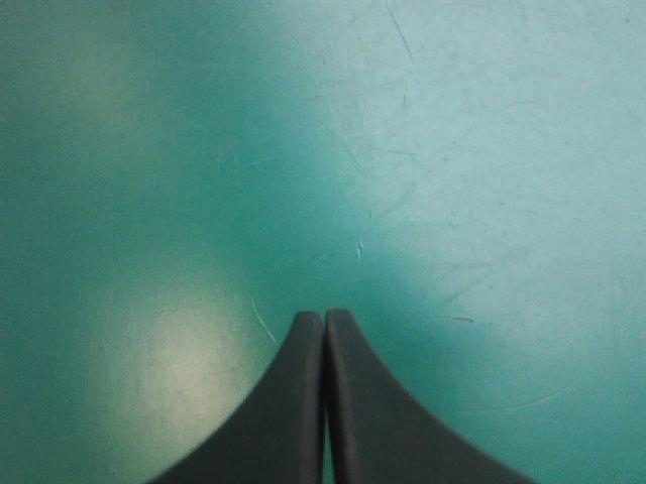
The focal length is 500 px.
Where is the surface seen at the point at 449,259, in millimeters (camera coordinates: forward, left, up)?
(211, -55, -18)

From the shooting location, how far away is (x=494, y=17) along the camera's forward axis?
0.220 m

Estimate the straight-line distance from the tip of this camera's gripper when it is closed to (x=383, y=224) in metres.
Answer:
0.103

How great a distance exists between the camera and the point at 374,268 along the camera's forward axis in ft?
0.702

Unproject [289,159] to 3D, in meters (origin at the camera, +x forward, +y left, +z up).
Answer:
(0.224, 0.014, 0.026)

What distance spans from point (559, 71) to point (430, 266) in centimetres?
9.9

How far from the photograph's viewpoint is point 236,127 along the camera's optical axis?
0.229 metres

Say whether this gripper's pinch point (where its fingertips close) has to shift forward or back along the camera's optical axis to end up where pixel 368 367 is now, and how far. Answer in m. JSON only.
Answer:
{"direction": "back", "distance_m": 0.031}

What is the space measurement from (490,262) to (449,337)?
0.116 ft

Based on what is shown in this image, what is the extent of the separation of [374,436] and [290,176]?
0.164 meters

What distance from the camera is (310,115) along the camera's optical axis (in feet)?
0.740

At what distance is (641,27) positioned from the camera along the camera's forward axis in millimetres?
211

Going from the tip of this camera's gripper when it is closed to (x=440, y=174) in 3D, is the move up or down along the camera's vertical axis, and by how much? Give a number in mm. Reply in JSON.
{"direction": "up", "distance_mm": 50}

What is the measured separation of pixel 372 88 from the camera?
8.78 inches

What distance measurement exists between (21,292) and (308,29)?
180 mm

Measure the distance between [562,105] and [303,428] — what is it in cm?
19.1

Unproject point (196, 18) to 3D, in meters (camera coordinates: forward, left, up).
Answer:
(0.237, 0.058, 0.094)

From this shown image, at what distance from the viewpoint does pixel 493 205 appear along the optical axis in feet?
0.691

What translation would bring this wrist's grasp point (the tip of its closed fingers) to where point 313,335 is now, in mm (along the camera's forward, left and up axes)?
(-18, 3, 7)

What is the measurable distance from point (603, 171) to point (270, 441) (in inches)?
7.54

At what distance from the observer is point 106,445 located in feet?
0.722

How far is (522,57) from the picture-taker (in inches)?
8.51
